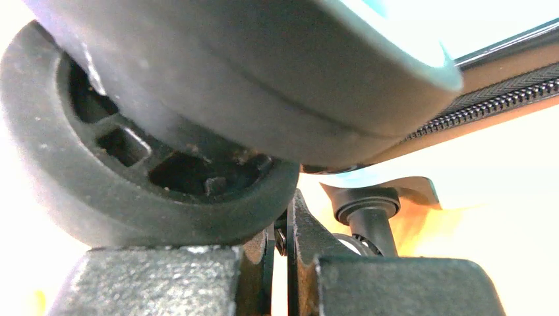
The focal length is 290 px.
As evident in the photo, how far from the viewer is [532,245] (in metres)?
0.165

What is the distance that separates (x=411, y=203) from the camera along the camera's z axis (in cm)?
21.0

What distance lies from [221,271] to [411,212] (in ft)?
0.666

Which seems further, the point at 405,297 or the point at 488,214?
the point at 488,214

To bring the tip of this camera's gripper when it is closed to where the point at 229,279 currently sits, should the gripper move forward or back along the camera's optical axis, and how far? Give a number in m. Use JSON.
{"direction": "back", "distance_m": 0.118}

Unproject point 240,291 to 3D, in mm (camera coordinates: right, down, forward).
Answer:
(-5, 16, 34)

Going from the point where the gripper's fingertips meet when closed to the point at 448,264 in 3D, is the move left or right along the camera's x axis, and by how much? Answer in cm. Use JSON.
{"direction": "right", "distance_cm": 2.1}

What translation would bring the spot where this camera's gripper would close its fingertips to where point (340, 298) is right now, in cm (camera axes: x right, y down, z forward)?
(0.7, -0.3, -11.9)

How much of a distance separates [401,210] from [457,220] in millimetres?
36

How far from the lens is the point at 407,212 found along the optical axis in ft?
0.685

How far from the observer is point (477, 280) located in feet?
0.105

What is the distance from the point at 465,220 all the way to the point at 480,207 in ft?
0.046

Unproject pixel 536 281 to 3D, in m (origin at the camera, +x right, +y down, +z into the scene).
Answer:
(0.140, 0.067, 0.157)

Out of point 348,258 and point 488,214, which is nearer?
point 348,258

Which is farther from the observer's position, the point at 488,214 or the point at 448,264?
the point at 488,214

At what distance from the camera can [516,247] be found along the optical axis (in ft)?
0.553

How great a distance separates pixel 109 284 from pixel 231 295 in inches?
0.54

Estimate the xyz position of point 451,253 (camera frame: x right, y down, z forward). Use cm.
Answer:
(10.8, 6.0, 18.3)

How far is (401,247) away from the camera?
19.9 cm

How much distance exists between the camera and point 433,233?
0.194 meters

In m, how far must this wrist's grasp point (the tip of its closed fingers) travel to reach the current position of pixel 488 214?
0.140

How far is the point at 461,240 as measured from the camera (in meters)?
0.184

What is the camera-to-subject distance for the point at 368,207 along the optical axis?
0.595ft

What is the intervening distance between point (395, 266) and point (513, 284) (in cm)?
18.4

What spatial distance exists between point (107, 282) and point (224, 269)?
1.3cm
